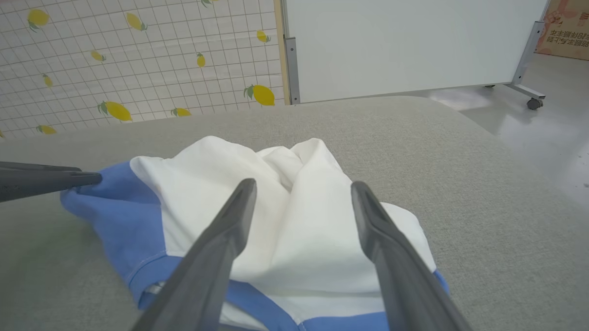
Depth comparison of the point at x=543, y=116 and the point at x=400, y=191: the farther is the point at x=543, y=116.
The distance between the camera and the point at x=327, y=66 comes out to 1.094 metres.
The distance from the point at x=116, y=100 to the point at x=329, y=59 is 0.889 metres.
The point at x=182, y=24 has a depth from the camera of 0.792 metres.
